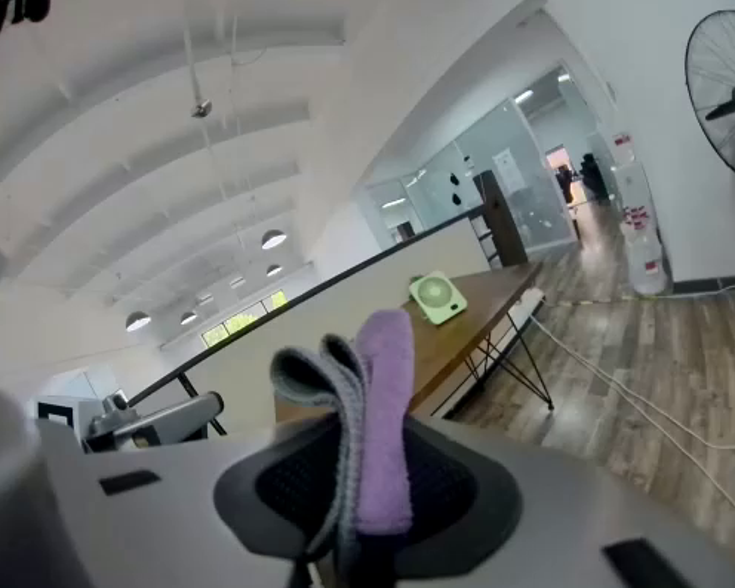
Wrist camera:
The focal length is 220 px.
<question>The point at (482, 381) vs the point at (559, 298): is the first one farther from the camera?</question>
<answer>Nope.</answer>
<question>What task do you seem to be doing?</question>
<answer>I seem to be handling or folding a soft purple and grey cloth.</answer>
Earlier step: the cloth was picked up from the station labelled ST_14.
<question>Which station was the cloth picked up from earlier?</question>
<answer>ST_14</answer>
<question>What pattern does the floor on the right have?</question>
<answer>Wood-grain planks</answer>
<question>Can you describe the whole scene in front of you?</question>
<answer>I'm in a bright, open office with a white ribbed ceiling, hanging lamps and glass-walled rooms, and the view is tilted. Close to me, soft purple and grey fabric is at a dark gripper above a pale grey surface. Beyond it are a wooden table with a pale green device on it, a low partition and a wood-plank floor with white cables.</answer>
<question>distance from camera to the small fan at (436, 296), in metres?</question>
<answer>0.7 m.</answer>
